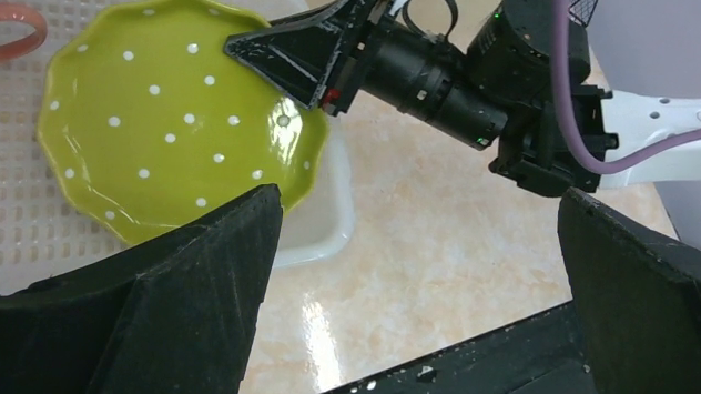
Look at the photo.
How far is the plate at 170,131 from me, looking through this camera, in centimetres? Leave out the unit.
35.1
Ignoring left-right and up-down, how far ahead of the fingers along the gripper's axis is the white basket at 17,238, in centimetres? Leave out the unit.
8.4
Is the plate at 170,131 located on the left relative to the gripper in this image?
yep
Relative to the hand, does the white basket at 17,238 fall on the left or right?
left
